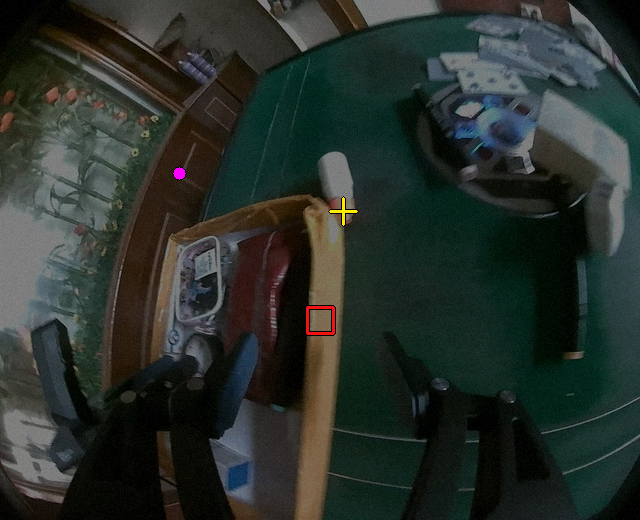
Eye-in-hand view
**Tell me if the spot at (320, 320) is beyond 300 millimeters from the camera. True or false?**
False.

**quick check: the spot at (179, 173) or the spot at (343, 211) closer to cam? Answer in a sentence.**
Of the spot at (179, 173) and the spot at (343, 211), the shallower in depth is the spot at (343, 211).

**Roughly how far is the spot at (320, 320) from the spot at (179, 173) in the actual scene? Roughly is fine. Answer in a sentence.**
Between the spot at (320, 320) and the spot at (179, 173), the distance is 1111 millimeters.

